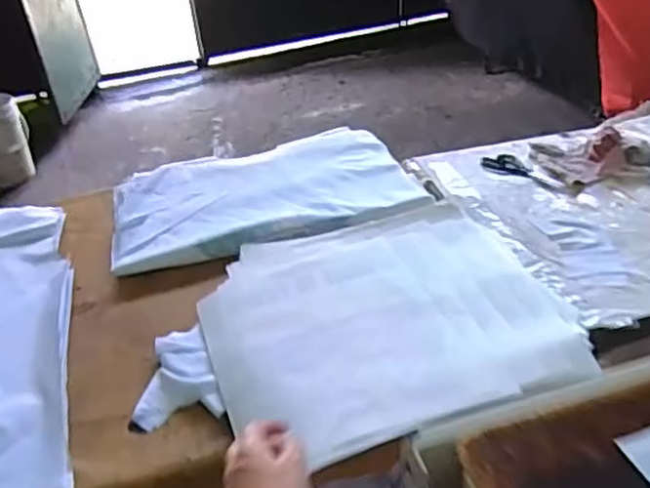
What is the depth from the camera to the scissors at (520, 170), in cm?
136.6
